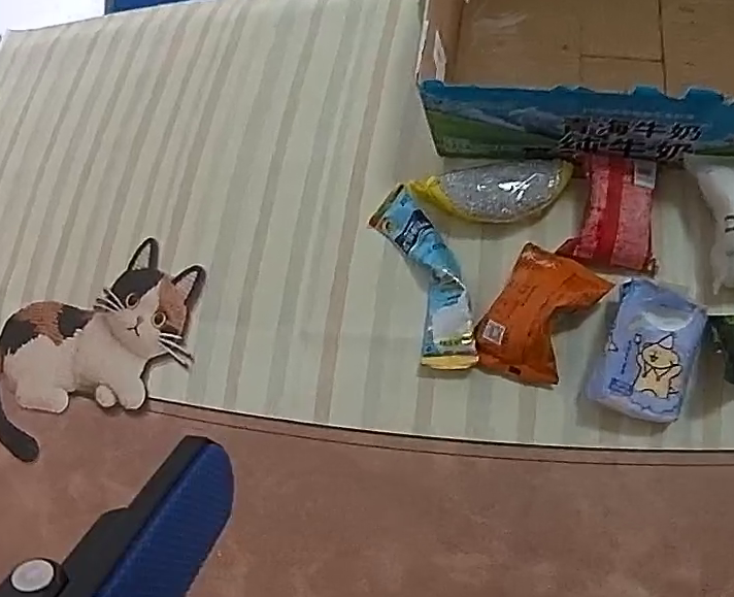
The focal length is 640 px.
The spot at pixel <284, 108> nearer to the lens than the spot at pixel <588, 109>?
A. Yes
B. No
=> B
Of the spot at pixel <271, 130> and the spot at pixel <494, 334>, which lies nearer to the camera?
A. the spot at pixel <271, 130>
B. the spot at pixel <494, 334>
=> B
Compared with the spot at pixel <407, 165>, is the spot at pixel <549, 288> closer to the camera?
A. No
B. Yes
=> B
